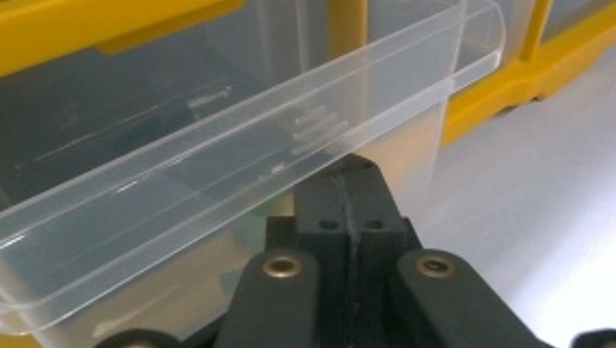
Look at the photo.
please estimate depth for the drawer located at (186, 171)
2.7 in
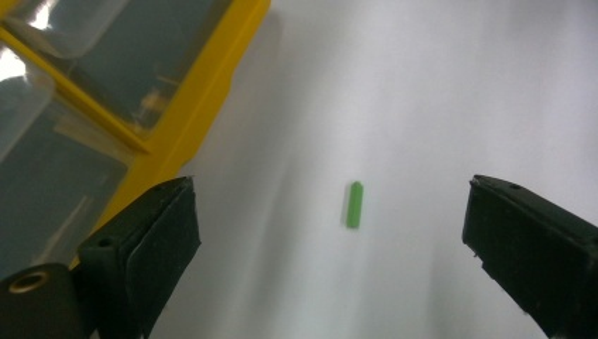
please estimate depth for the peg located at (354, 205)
6.5 in
